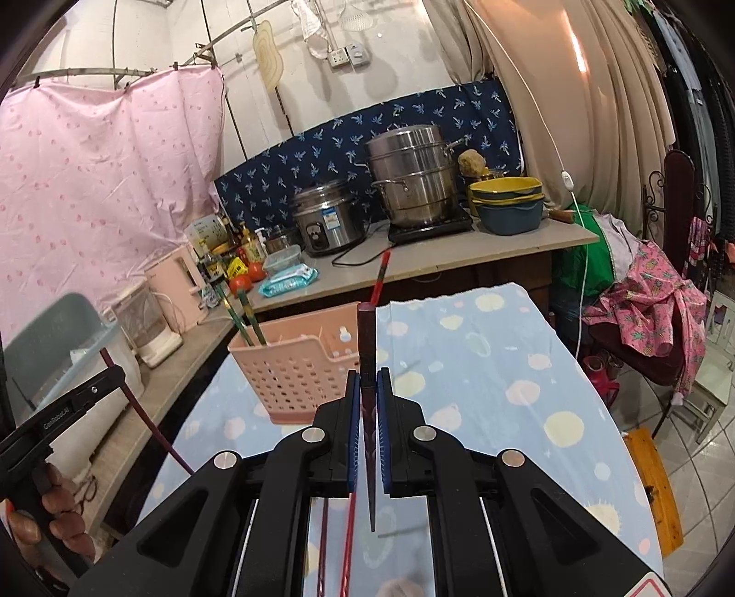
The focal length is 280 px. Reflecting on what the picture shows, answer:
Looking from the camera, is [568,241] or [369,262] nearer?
[568,241]

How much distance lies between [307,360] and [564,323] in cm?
99.9

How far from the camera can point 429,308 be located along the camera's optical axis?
1.912 ft

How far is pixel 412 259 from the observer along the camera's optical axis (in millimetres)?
789

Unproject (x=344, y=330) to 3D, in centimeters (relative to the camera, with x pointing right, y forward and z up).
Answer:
(-3.5, 39.5, -3.1)

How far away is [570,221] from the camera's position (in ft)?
2.33

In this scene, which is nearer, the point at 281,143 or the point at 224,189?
the point at 281,143

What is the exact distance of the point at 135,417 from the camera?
433 millimetres

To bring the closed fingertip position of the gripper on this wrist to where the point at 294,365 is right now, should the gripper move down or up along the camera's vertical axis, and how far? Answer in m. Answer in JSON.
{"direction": "down", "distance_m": 0.035}

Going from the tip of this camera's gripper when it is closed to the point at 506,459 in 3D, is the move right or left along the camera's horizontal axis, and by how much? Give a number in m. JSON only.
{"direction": "right", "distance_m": 0.033}

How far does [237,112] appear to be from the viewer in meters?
1.11

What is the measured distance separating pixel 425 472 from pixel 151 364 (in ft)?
2.73

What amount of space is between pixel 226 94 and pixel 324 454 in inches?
67.22

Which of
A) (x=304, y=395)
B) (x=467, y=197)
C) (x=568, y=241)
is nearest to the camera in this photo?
(x=304, y=395)

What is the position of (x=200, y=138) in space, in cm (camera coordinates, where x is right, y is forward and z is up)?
(-82.2, 102.3, 82.7)

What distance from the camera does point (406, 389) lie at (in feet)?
1.35

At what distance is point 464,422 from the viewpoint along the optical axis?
32.6 cm

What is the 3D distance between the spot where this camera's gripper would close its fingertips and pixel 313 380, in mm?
250

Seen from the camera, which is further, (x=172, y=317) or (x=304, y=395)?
(x=172, y=317)

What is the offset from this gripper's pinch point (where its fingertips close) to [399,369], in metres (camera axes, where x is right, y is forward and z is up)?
(0.048, 0.324, -0.062)

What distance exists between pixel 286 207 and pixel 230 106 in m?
0.69

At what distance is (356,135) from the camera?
1057 mm

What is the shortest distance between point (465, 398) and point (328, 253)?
0.82 metres

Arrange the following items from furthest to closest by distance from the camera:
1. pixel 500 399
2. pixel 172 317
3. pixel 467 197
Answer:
pixel 467 197
pixel 172 317
pixel 500 399

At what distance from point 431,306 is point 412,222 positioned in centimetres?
41.5

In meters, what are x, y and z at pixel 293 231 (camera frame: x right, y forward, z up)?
(-0.341, 1.224, 0.348)

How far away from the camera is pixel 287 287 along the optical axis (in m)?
0.85
